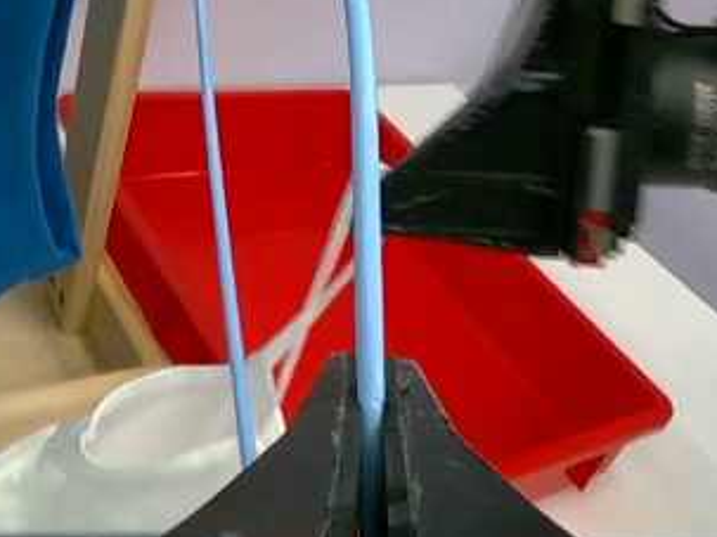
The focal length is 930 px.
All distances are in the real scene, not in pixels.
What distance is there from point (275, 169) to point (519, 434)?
1.134ft

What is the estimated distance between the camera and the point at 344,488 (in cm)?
9.0

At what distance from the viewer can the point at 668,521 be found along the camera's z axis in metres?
0.66

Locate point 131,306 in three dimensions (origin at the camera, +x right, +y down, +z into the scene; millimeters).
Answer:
(-144, 24, 591)

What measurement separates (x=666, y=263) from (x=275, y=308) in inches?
20.54

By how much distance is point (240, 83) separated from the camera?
3.234ft

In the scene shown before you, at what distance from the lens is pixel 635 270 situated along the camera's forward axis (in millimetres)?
926

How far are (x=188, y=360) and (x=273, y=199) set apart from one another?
0.903ft

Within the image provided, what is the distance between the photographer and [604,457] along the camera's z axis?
633 millimetres

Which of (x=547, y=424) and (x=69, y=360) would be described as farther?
(x=547, y=424)

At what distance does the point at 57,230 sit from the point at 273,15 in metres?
0.62

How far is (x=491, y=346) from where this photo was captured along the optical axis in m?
0.74

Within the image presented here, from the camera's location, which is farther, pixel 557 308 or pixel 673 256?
pixel 673 256

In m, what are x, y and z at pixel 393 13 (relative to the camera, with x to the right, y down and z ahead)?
(0.041, -0.290, 1.039)

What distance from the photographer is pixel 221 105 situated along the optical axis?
799 mm

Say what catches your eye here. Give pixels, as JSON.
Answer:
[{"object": "blue hanger", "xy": [363, 105]}]

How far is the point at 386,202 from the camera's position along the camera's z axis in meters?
0.34

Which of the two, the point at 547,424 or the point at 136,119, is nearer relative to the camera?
the point at 547,424
